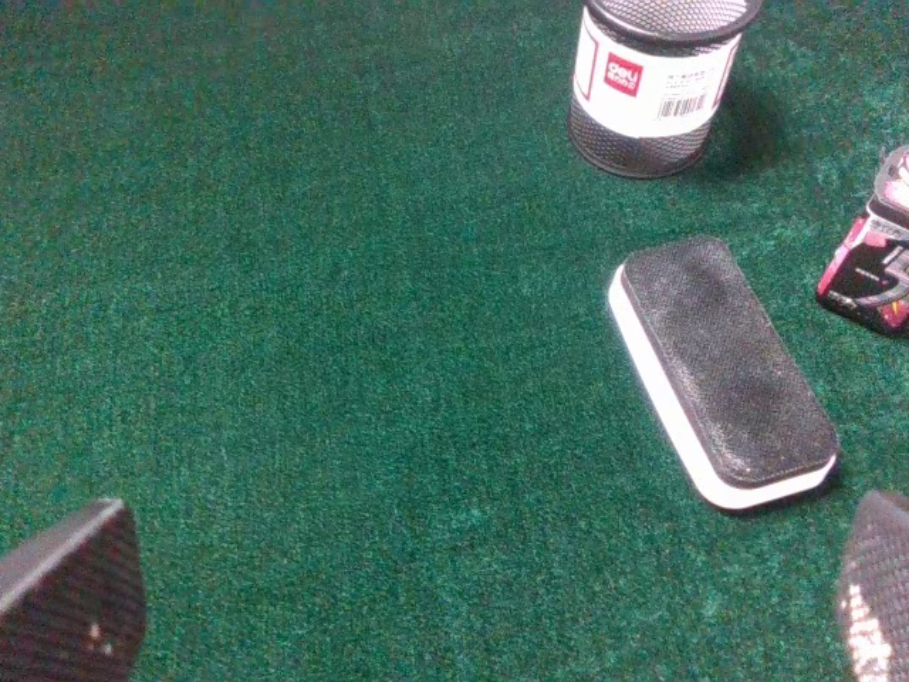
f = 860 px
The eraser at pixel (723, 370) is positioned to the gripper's right.
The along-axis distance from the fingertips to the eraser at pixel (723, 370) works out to 242 millimeters.
